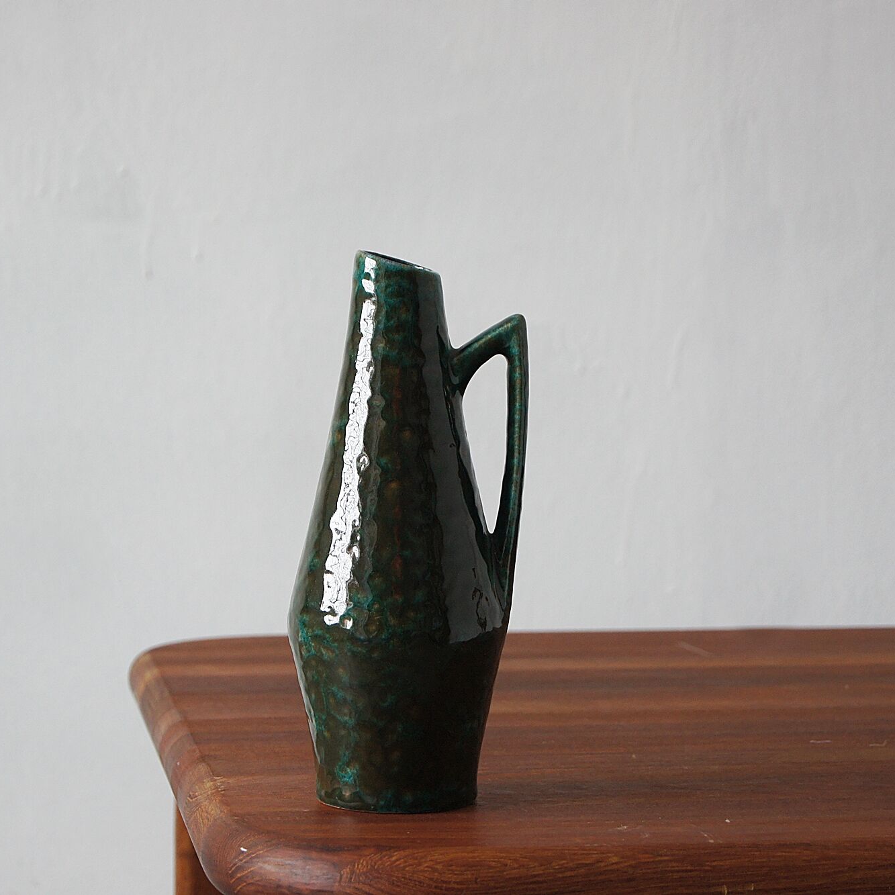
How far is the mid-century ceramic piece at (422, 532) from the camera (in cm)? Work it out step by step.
Edges: (436, 273), (339, 807)
Physical size ~ 21.8 cm
Size in the image = sqrt((436 - 339)**2 + (807 - 273)**2) = 543 px
Focal length ~ 3050 px
Depth = focal length * physical size / size in the image = 3050 * 21.8 / 543 = 122.4 cm
